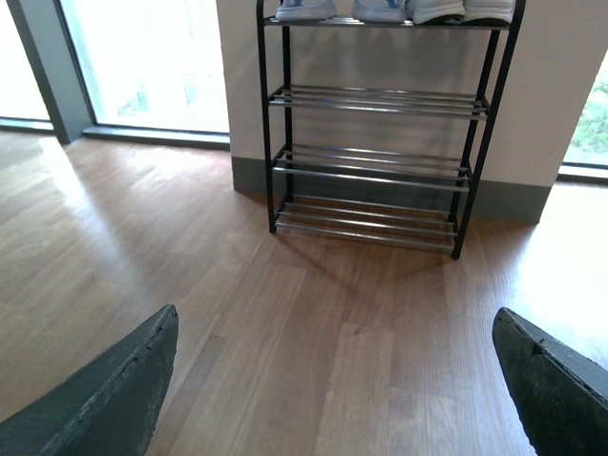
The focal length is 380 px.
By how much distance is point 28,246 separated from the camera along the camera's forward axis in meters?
1.016

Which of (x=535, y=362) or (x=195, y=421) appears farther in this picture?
(x=195, y=421)

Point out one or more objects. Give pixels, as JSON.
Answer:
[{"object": "dark skirting board", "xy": [515, 201]}, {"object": "pale wall", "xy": [562, 86]}, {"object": "shoe rack", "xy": [380, 123]}]

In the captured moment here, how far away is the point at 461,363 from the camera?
692mm

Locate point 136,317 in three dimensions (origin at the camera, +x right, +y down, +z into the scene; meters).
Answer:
(-0.354, 0.189, 0.800)

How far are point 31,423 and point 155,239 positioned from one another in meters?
1.042

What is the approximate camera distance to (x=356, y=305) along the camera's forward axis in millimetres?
822

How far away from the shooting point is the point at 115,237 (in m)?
1.049

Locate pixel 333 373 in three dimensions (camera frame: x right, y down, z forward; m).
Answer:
(0.053, 0.263, 0.681)

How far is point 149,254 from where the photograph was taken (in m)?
0.984

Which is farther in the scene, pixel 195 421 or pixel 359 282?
pixel 359 282

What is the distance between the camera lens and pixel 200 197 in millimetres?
1230

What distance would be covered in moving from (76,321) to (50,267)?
9.46 inches

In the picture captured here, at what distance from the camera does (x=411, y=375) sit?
2.216 ft

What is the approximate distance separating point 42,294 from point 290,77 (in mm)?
815

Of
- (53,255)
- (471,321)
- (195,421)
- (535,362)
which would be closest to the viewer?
(535,362)

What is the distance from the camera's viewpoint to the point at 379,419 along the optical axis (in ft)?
1.999

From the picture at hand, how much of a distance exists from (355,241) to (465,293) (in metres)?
0.303
